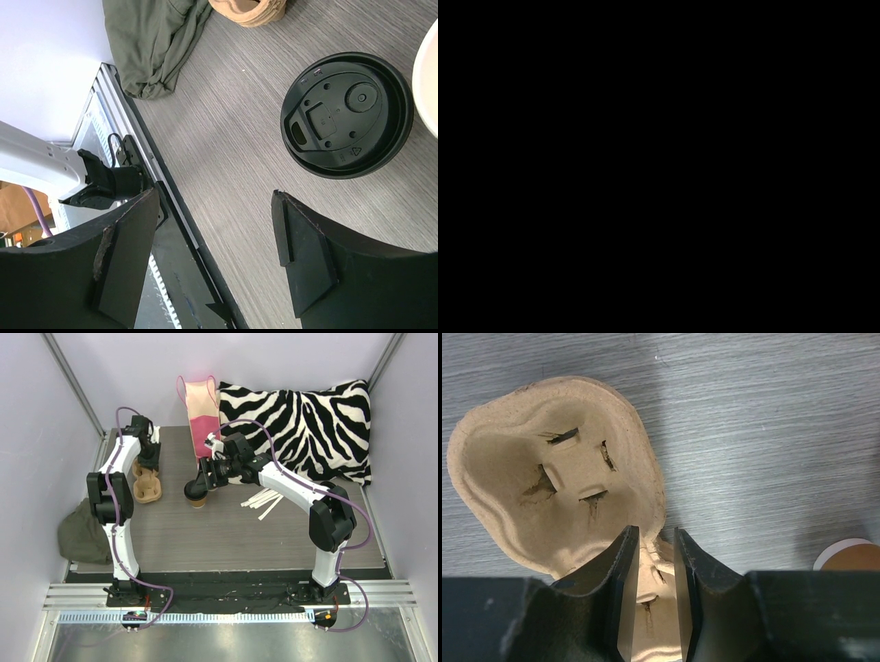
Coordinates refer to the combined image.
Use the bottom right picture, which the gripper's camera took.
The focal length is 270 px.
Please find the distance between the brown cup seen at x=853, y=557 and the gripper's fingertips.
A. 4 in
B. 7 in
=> B. 7 in
